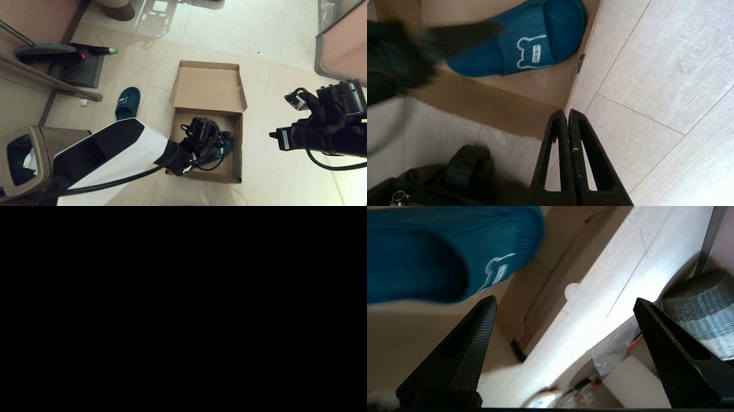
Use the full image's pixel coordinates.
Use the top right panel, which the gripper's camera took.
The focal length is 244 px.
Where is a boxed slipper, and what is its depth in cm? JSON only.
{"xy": [527, 42], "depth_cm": 38.3}
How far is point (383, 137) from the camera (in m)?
0.696
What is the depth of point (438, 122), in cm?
61.8
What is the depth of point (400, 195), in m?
0.461
